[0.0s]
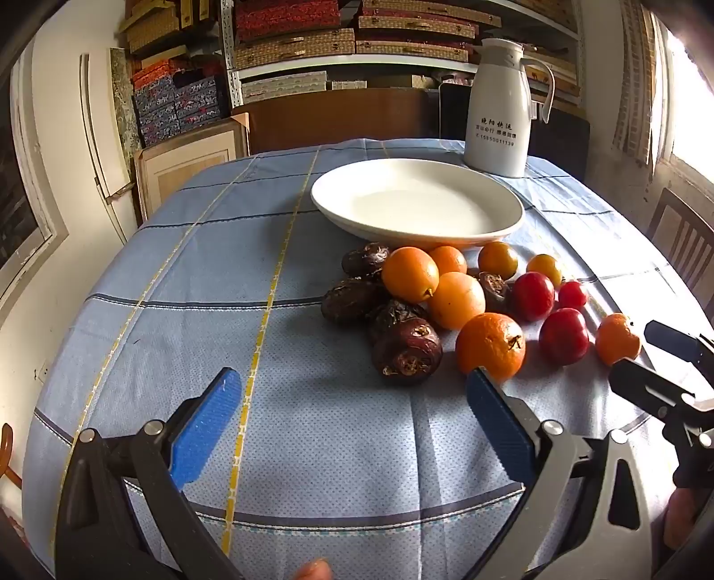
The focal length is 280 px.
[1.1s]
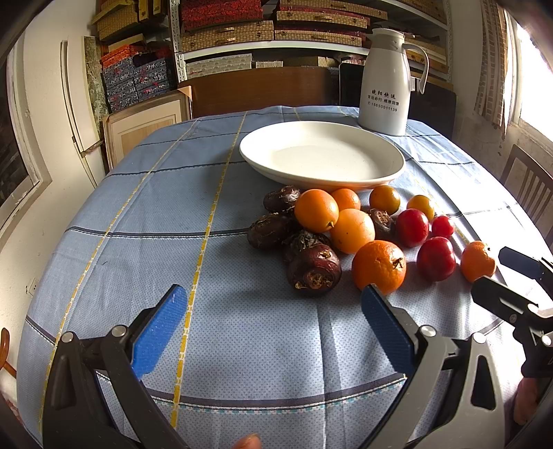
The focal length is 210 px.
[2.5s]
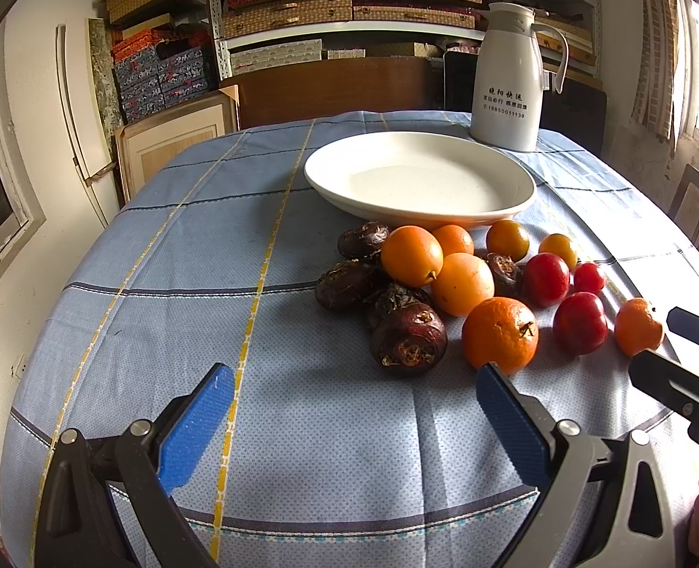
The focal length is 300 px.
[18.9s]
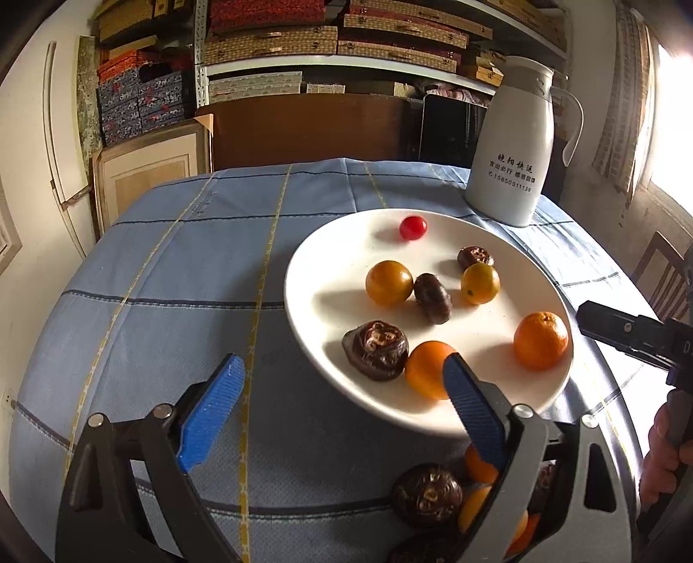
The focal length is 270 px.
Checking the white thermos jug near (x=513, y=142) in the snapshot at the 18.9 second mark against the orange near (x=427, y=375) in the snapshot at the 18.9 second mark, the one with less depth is the orange.
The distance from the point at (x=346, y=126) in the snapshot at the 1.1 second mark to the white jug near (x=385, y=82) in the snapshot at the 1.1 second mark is 193 mm.
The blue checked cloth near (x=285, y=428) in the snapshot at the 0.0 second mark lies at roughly 144 mm from the camera.
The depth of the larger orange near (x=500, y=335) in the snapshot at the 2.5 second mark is 135 mm.
